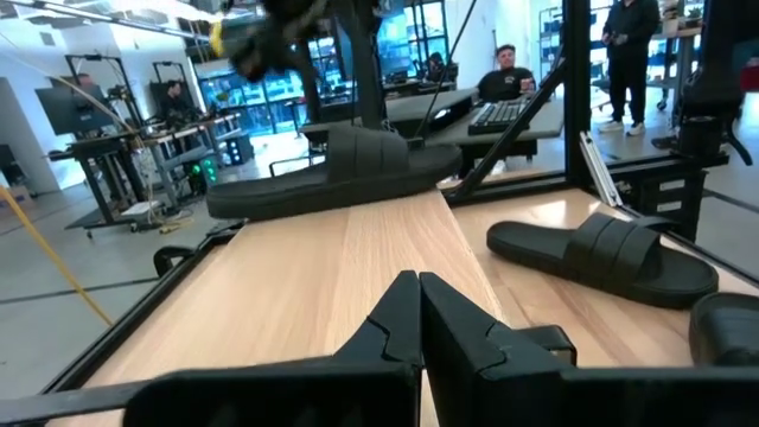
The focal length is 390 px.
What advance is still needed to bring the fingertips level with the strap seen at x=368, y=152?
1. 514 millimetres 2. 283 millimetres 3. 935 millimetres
2
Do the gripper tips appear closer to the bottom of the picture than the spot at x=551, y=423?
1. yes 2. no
2
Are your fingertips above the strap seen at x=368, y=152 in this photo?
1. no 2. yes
1
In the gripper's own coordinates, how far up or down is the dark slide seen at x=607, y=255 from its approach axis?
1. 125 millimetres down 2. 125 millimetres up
1
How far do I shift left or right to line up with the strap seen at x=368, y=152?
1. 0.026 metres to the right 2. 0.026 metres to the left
2
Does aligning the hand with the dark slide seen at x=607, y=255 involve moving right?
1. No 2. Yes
2
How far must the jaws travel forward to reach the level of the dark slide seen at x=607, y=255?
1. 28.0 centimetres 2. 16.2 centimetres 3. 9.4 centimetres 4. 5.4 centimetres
1
